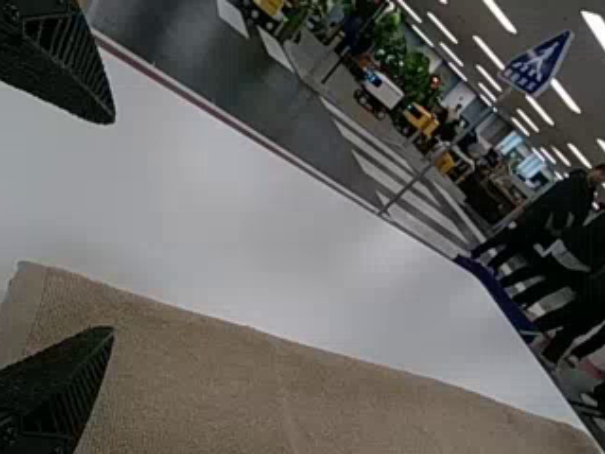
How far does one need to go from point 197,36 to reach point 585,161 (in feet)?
19.613

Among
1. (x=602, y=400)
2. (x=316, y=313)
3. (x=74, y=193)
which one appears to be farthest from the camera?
(x=602, y=400)

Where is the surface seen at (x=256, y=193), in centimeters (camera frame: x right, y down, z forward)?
(-6.4, -4.5, 55.8)

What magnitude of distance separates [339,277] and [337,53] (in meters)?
7.693

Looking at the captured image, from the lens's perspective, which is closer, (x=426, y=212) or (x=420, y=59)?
(x=426, y=212)

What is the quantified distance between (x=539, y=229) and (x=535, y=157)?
2.078m

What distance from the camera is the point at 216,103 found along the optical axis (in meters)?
3.251

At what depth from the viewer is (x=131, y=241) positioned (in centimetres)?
33.6

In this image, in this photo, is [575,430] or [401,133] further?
[401,133]

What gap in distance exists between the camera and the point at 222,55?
171.10 inches

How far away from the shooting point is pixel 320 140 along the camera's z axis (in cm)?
444.7

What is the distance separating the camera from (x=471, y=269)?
241.9cm

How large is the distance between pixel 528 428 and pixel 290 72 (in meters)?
6.055

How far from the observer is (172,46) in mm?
3522

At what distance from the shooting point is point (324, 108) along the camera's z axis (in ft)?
18.852

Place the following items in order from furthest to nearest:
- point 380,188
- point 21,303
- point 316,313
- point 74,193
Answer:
point 380,188 → point 316,313 → point 74,193 → point 21,303

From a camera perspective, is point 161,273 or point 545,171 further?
point 545,171

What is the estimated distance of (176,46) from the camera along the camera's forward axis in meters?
3.594

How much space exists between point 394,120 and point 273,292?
737.3 centimetres

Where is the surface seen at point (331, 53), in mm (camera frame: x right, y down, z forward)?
(528, -3195, 7576)

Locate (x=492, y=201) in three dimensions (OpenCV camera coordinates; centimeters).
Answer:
(317.6, -42.8, 706.7)

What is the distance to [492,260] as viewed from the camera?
5.462 m

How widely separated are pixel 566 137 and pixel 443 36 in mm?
2548
